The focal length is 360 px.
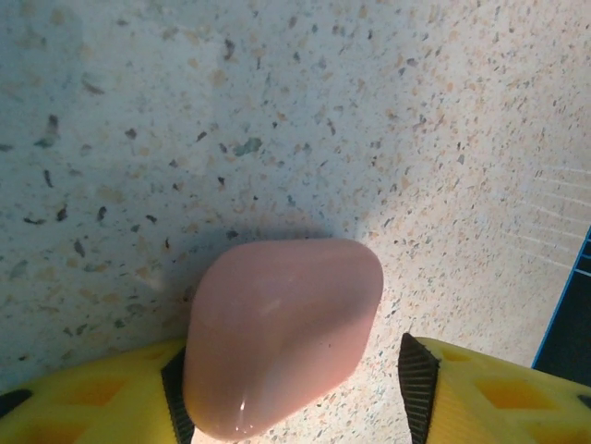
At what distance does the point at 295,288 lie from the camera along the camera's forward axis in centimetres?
7.7

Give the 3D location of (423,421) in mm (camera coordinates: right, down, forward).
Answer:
(29, 45, 81)

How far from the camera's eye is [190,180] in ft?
0.253

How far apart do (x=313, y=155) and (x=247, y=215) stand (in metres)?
0.024

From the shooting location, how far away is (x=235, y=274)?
0.071m

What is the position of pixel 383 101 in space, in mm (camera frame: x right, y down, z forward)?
(26, -36, 107)

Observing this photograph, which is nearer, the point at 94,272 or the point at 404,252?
the point at 94,272

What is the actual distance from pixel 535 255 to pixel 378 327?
182 millimetres

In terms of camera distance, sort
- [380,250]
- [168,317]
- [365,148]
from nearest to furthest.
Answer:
[168,317] < [365,148] < [380,250]

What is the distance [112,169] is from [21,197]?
0.015 metres

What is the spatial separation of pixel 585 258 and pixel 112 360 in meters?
0.496

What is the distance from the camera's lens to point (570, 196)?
0.882 feet

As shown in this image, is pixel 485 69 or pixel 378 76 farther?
pixel 485 69

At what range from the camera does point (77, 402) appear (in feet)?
0.206

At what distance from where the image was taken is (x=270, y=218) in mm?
94

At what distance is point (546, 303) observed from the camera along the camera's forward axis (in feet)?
1.098

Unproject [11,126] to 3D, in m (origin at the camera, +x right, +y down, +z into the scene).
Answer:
(-0.045, -0.015, 0.056)

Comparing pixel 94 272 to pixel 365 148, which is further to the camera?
pixel 365 148

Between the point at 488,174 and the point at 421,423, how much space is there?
125 mm

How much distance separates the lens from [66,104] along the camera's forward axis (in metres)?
0.059

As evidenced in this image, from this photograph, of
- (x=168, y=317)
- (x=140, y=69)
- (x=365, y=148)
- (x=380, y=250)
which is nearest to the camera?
(x=140, y=69)

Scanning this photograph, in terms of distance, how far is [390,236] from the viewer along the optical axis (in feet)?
0.434

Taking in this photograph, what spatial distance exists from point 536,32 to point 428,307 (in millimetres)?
131
